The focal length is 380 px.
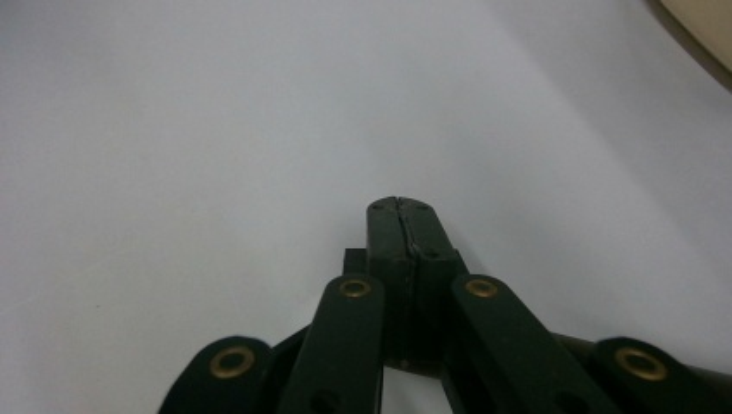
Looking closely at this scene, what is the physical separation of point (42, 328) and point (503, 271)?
0.149 m

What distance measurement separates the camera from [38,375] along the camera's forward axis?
4.58 inches

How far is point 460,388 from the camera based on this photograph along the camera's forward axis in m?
0.068

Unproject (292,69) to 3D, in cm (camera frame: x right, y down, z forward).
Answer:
(-2.8, -5.3, 14.5)

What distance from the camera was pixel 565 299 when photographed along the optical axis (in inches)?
4.45

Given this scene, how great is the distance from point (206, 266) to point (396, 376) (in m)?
0.070

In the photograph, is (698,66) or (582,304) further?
(698,66)

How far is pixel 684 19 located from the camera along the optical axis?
0.427ft

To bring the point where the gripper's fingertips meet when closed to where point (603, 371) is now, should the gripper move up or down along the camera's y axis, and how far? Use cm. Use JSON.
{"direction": "down", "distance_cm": 1.8}

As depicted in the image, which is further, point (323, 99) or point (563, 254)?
point (323, 99)

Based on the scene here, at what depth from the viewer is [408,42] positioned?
0.145 metres

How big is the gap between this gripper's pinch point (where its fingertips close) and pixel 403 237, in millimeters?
29

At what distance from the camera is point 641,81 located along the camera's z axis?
13.3 cm

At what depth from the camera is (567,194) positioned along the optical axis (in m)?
0.123

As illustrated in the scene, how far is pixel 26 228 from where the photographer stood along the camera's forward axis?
13.2cm

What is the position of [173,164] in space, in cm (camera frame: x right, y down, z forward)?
(-7.0, -1.5, 13.6)

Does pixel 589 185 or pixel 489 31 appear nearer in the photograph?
pixel 589 185

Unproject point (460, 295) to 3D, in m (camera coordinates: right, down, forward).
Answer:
(0.017, 0.016, 0.069)

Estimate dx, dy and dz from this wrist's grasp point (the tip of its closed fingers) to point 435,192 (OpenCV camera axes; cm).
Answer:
(1.5, -1.1, 1.4)

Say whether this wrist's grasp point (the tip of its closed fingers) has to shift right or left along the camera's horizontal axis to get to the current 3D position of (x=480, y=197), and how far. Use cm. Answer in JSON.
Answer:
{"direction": "right", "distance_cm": 2.9}

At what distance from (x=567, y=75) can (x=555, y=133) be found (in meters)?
0.025

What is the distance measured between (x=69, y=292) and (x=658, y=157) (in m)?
0.201

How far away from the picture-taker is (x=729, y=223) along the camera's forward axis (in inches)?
4.58

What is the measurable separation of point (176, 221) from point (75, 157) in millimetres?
51

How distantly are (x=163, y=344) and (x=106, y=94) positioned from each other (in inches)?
3.97
